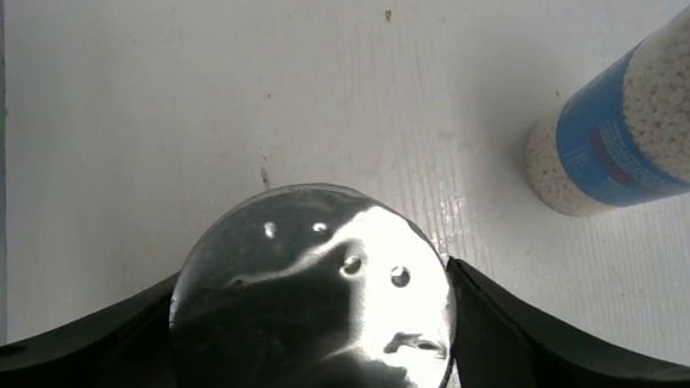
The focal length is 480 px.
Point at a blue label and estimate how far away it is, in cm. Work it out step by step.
Pixel: (601, 156)
Edges: (586, 84), (645, 201)
Size in the image = √((645 - 586)² + (201 - 84)²) = 131 px
Physical size ≈ 5.3 cm
Depth = focal length × physical size / size in the image = 480 × 5.3 / 131 = 19.4 cm
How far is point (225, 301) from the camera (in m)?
0.091
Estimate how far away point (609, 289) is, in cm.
24.3
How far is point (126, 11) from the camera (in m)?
0.254
